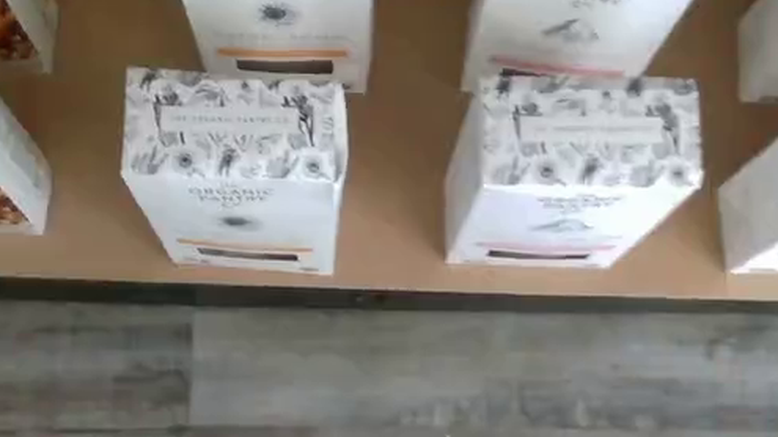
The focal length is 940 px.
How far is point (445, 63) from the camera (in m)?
0.737
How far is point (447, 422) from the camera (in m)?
0.754
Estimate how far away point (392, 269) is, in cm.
70.4
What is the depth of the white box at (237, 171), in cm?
51.9
